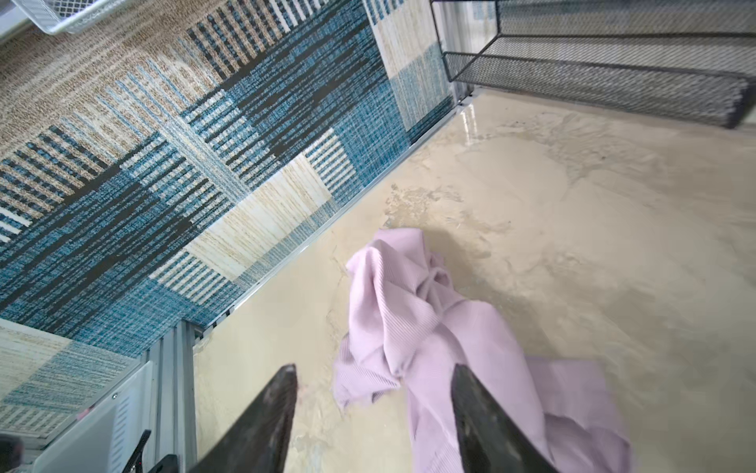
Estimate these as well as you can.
Do you see a pale lilac-pink cloth anywhere? Reply YES or NO. -> YES
